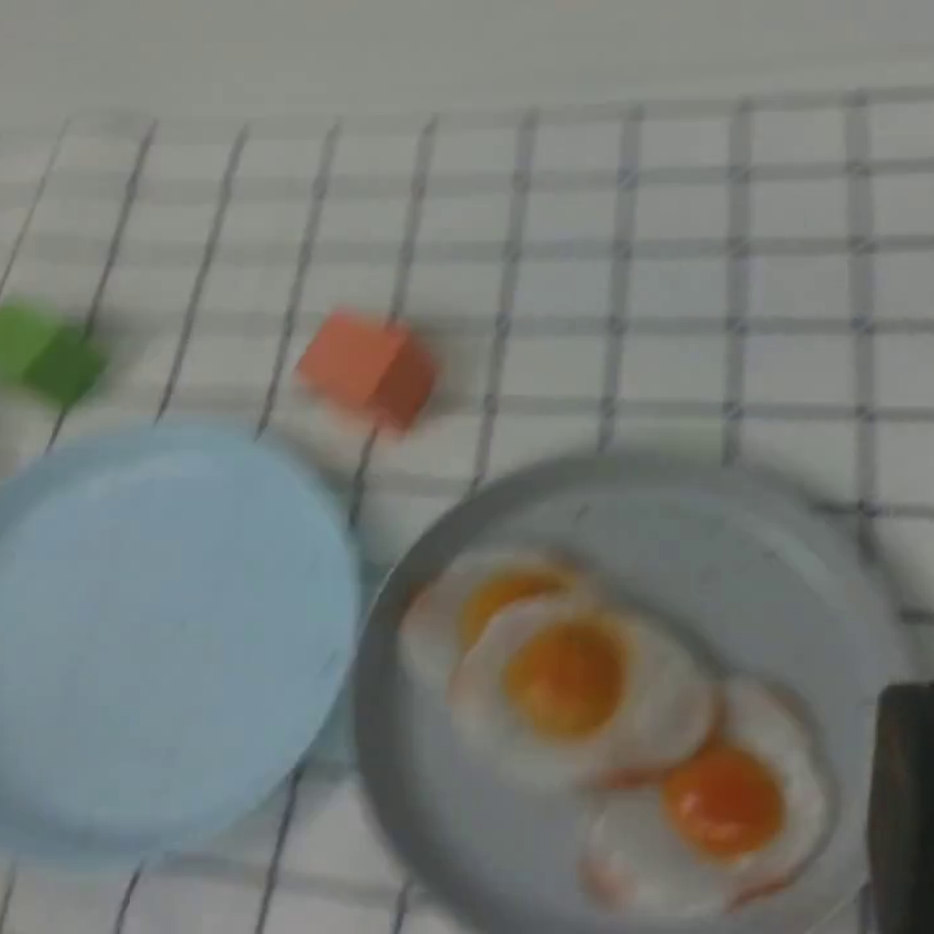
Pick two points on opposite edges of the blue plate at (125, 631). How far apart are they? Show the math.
Actual size ≈ 16.7 cm
Opposite edges: (96, 862), (154, 428)
Apparent size = √((154 − 96)² + (862 − 428)²) = 438 px
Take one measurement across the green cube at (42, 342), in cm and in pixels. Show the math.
Actual size ≈ 3.2 cm
Opposite edges: (21, 386), (56, 317)
Apparent size = √((56 − 21)² + (386 − 317)²) = 77 px
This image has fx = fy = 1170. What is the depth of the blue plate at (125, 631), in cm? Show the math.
Distance from the camera = focal length × actual size / apparent size = 1170 × 16.7 / 438 = 44.6 cm
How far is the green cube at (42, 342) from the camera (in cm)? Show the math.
Distance from the camera = focal length × actual size / apparent size = 1170 × 3.2 / 77 = 48.6 cm
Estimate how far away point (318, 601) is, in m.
0.439
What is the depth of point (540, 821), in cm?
38.5
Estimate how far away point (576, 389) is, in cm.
46.0
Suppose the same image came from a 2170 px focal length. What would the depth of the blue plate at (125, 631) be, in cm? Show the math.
Distance from the camera = focal length × actual size / apparent size = 2170 × 16.7 / 438 = 82.7 cm
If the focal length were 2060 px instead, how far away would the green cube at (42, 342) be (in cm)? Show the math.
Distance from the camera = focal length × actual size / apparent size = 2060 × 3.2 / 77 = 85.6 cm
